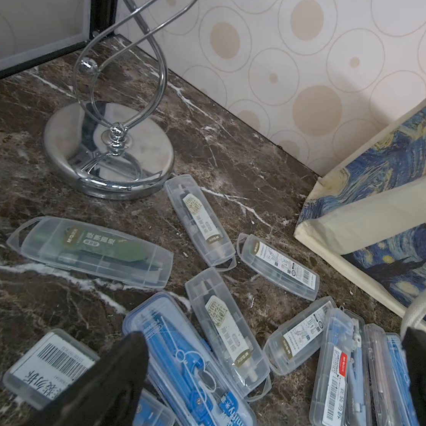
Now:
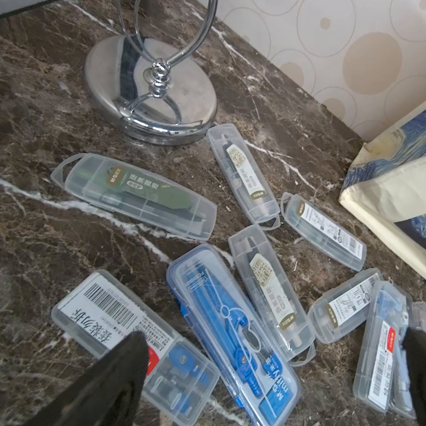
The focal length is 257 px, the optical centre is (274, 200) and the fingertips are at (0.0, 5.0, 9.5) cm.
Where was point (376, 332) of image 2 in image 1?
[328, 358]
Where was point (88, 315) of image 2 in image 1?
[41, 376]
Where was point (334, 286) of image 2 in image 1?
[289, 318]
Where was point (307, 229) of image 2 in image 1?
[262, 266]
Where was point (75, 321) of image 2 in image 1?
[28, 384]
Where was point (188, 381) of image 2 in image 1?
out of view
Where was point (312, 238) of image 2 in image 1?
[267, 274]
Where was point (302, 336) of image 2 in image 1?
[257, 371]
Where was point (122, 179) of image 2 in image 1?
[78, 238]
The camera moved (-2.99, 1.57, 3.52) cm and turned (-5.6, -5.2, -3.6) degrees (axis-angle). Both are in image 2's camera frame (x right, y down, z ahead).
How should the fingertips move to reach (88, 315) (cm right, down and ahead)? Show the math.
Same point in image 1: (41, 376)
Lens distortion: small
Without the rotation = (41, 376) rotated by (5.6, 5.2, 3.6) degrees = (83, 318)
Shift in x = 83 - 88 = -5 px, too small to triangulate
Estimated depth ≈ 18.0 cm
Right of the camera ≈ -13.1 cm
Down from the camera ≈ 7.6 cm
From the fingertips = (right, down, depth) - fingertips = (-13.1, 7.6, 18.0) - (0.0, 5.0, 9.5) = (-13.1, 2.6, 8.5) cm
Between the fingers? no
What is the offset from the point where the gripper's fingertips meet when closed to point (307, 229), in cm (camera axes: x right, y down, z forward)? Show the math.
Same point in image 1: (262, 266)
Lens distortion: small
Without the rotation = (262, 266) rotated by (5.6, 5.2, 3.6) degrees = (282, 240)
Shift in x = 282 - 307 = -25 px
Pixels from centre = 282 - 274 = 8 px
Depth = (focal length · move right - pixels from centre · move ahead) / shift = (257 · (-2.99) - 8 · 3.52) / (-25) = (-768.43 - 28.16) / (-25) = -796.59 / (-25) = 31.9 cm
Right of the camera ≈ 4.1 cm
Down from the camera ≈ 3.4 cm
From the fingertips = (right, down, depth) - fingertips = (4.1, 3.4, 31.9) - (0.0, 5.0, 9.5) = (4.1, -1.6, 22.4) cm
Between the fingers? no
